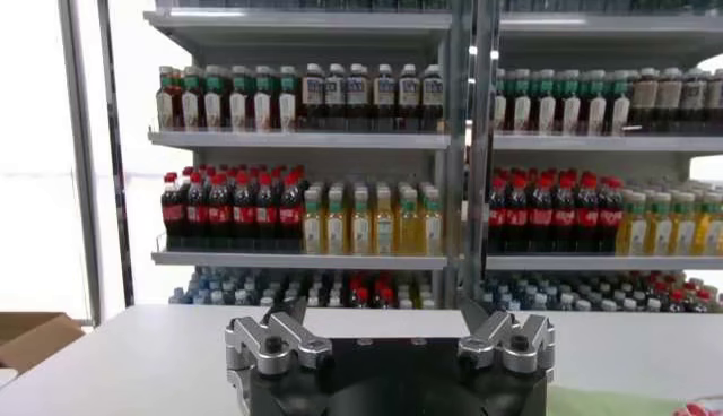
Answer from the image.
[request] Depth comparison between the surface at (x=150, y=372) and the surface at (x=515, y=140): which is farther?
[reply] The surface at (x=515, y=140)
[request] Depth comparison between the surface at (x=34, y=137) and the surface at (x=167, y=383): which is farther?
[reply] The surface at (x=34, y=137)
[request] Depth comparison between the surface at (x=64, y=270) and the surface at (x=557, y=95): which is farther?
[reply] The surface at (x=64, y=270)
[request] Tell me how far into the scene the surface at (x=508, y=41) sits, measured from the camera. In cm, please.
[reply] 116.2 centimeters
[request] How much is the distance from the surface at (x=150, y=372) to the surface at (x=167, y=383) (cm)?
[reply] 3.6 centimeters
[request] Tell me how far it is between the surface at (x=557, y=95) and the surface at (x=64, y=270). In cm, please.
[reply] 229.6 centimeters
